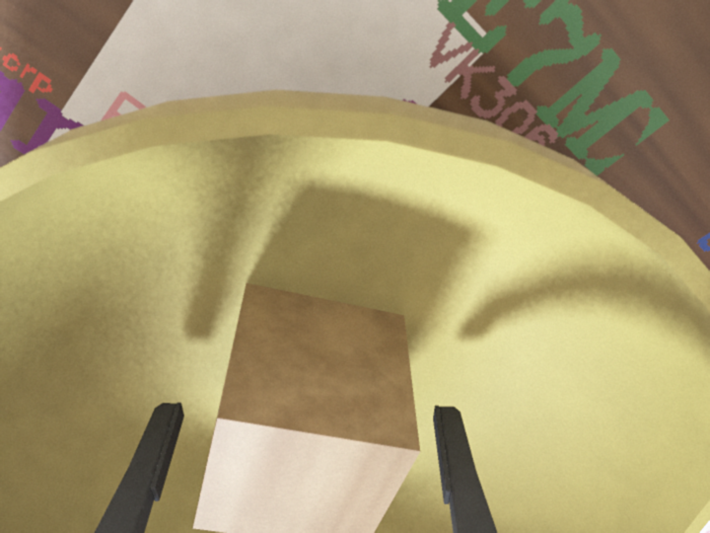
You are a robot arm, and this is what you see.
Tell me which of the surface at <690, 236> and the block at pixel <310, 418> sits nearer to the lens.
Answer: The block at pixel <310, 418>.
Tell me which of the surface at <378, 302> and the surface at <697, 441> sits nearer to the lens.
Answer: The surface at <697, 441>.
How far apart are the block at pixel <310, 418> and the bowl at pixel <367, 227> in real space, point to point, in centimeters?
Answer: 4 centimetres.
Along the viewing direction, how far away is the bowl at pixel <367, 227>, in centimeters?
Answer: 11 centimetres.
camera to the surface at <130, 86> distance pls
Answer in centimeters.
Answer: 10 centimetres.
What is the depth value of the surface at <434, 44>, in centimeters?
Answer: 10 centimetres.
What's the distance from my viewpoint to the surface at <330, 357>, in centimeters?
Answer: 11 centimetres.
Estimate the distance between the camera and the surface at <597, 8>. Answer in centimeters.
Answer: 9 centimetres.
